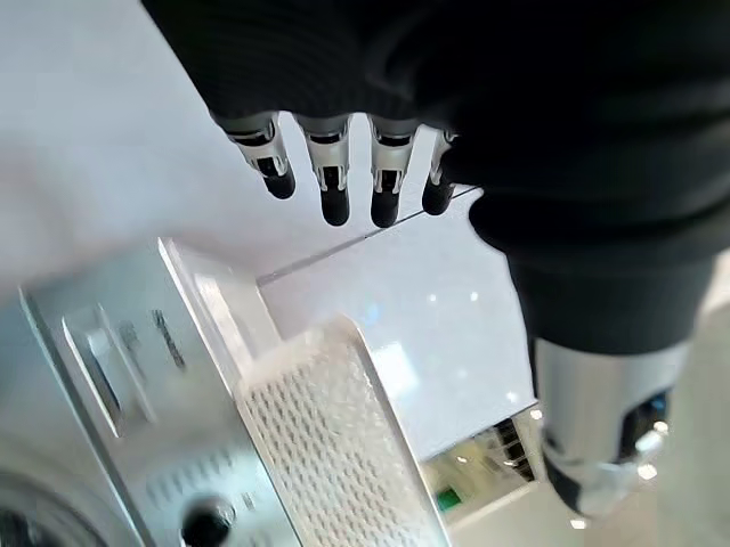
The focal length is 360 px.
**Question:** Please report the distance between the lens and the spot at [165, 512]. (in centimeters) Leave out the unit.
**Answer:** 33.1

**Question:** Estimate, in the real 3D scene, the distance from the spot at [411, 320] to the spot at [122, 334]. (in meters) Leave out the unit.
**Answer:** 0.653

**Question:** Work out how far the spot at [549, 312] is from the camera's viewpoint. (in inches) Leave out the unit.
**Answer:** 2.7

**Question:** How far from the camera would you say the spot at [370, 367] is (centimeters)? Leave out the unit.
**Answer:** 36.6

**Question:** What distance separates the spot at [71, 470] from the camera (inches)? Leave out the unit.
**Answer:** 12.5

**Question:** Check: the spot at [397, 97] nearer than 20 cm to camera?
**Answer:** Yep.

